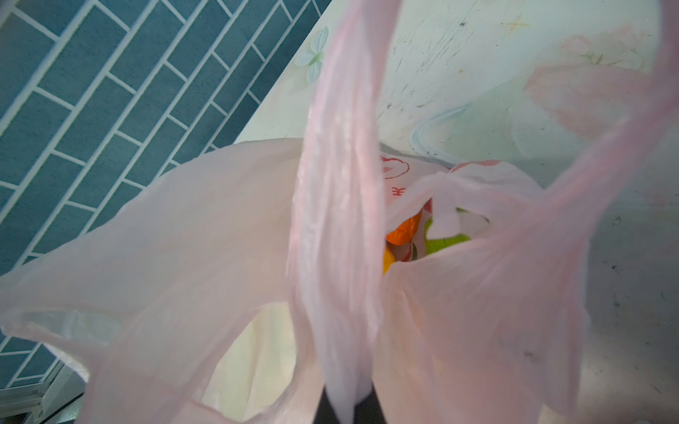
Q: Camera distance of point 322,408?
[A] 6.4 cm
[B] 12.5 cm
A: [A]
Q: Point 594,318 — depth?
[A] 18.7 cm
[B] 35.0 cm
[C] 65.7 cm
[D] 123.3 cm
A: [A]
Q: how far is it point 499,127 to point 146,92
[A] 75.5 cm
[B] 49.2 cm
A: [B]
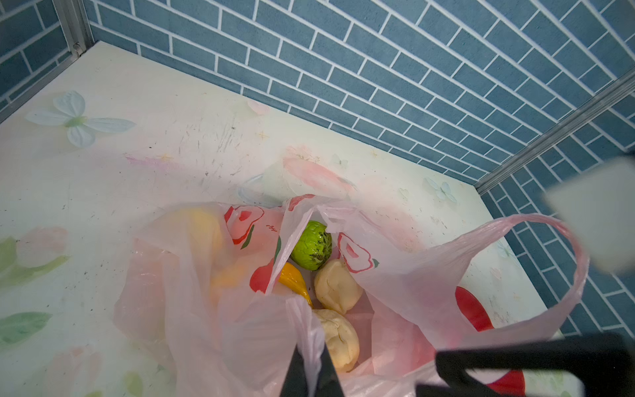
Q: Camera distance of point 481,116?
[A] 125.5 cm
[B] 64.6 cm
A: [B]
Q: Point 567,144 — depth?
[A] 32.7 cm
[B] 130.0 cm
[C] 65.2 cm
A: [C]
Q: how far is it point 401,163 to point 567,144
[A] 47.6 cm
[B] 83.6 cm
[C] 147.1 cm
A: [A]
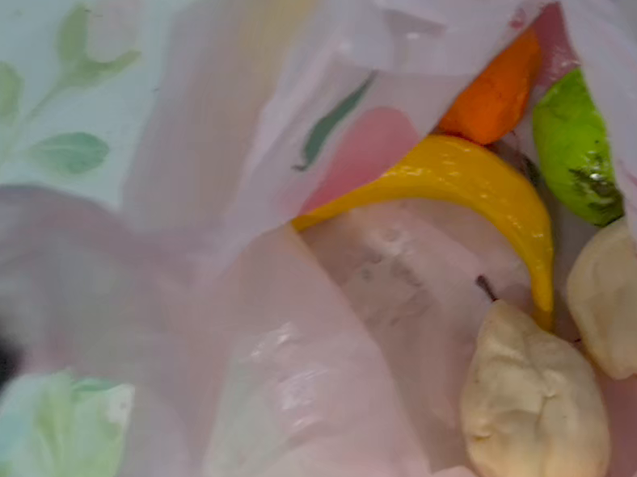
Q: Camera distance of point 581,410?
[A] 10.8 cm
[B] 19.5 cm
[C] 6.0 cm
A: [B]
Q: Point 98,93 — depth?
[A] 62.4 cm
[B] 38.0 cm
[C] 102.7 cm
[D] 168.9 cm
A: [B]
Q: how far is it point 98,93 to point 348,216
[A] 11.7 cm
[B] 18.1 cm
[C] 7.5 cm
[D] 28.0 cm
A: [B]
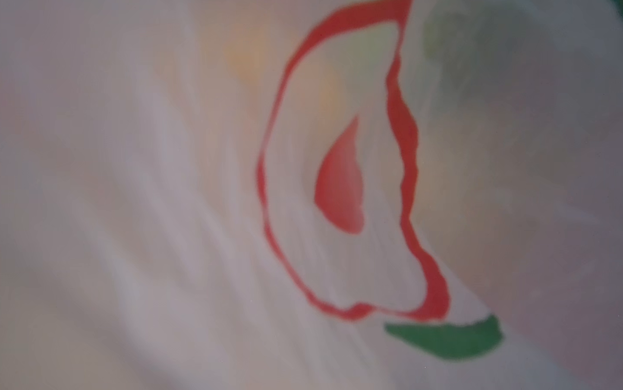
Q: Camera distance of point 64,251?
[A] 27.7 cm
[B] 44.6 cm
[C] 17.1 cm
A: [C]
Q: Point 94,317 — depth?
[A] 79.4 cm
[B] 37.1 cm
[C] 17.3 cm
A: [C]
Q: how far is it point 64,251 to point 36,340
[A] 3.1 cm
[B] 6.3 cm
[C] 12.7 cm
A: [B]
